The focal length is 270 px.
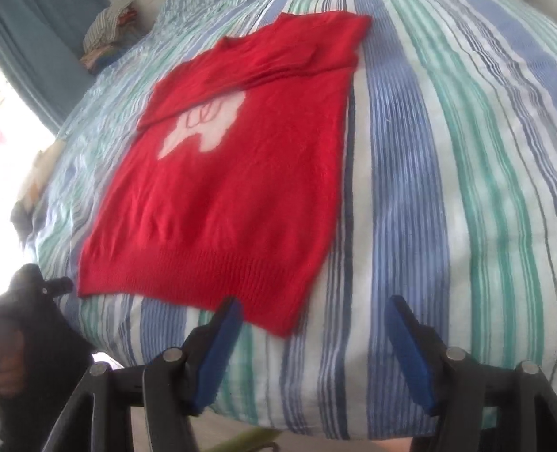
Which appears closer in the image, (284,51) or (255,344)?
(255,344)

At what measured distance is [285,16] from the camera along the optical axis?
1.264ft

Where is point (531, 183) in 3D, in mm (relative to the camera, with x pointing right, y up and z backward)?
(183, 33, -133)

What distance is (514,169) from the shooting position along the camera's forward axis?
0.472 ft

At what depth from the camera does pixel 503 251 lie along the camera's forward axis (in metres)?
0.129

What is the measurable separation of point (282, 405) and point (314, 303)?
0.082 m

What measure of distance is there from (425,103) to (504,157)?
0.284 ft

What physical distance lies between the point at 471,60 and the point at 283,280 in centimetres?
30.7

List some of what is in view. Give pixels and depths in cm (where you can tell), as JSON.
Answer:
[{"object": "white motif", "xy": [204, 126], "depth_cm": 30.9}, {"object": "blue curtain", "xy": [30, 28]}]

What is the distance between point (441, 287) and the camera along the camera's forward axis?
0.464ft

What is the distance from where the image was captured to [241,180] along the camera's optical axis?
9.33 inches

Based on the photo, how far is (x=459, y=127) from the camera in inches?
6.94

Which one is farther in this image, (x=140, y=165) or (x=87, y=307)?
(x=140, y=165)

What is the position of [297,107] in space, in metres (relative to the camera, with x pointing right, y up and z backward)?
(0.017, 0.119, -0.255)

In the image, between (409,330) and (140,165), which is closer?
(409,330)

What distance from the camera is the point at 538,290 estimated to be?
4.15 inches

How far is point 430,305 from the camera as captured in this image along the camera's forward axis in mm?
141

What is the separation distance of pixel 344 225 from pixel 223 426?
77.2cm
